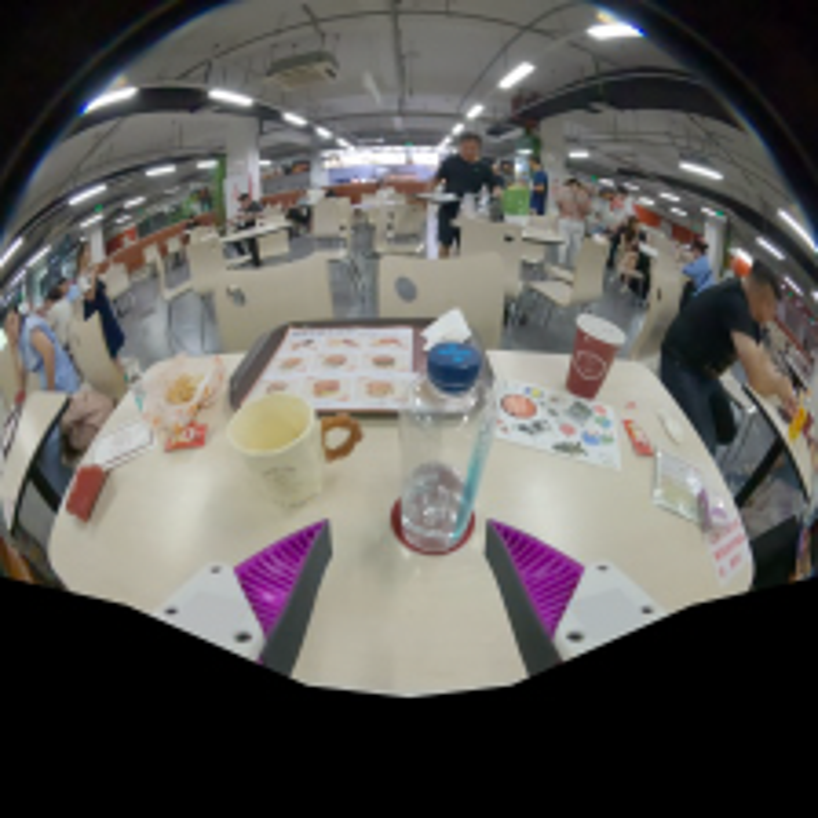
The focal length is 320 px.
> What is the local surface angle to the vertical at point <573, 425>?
89 deg
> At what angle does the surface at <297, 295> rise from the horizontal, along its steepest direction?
74 deg
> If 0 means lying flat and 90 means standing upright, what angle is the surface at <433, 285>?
76 deg
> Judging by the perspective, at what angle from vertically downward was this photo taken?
49 deg
